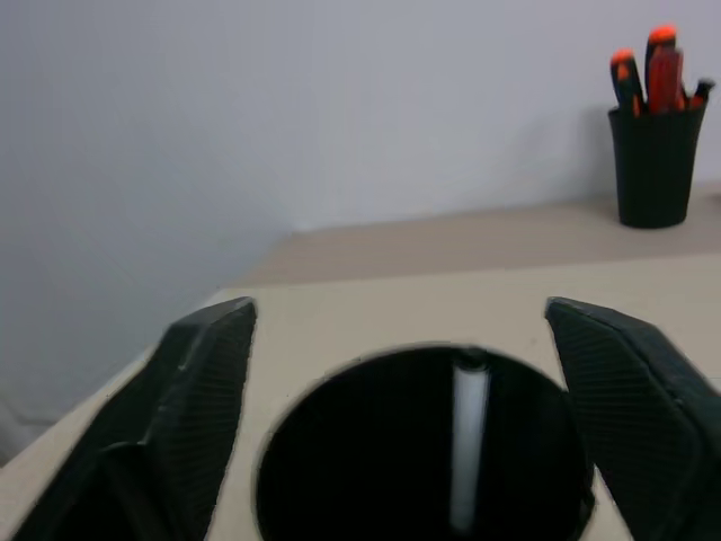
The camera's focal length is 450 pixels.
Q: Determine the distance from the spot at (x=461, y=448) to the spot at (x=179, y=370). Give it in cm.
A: 11.9
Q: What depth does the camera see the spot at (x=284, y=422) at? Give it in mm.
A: 139
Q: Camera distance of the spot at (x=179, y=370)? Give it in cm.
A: 6.5
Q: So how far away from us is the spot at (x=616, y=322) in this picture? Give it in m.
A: 0.077
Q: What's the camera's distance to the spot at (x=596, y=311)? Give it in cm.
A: 8.4
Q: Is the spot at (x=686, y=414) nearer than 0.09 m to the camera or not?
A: yes
